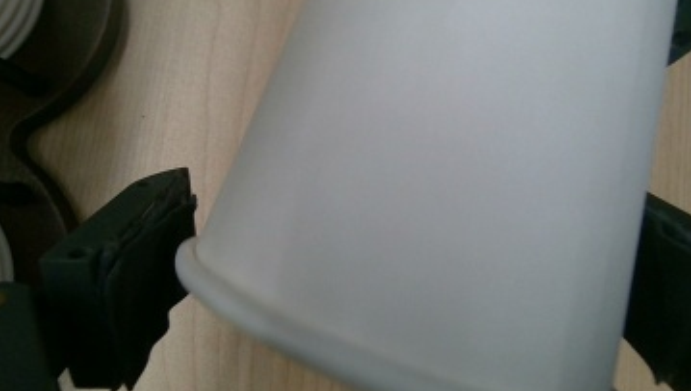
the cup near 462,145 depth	48 mm.
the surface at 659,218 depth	65 mm.
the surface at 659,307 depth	64 mm.
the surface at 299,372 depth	155 mm.
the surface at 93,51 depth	143 mm.
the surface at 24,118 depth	137 mm.
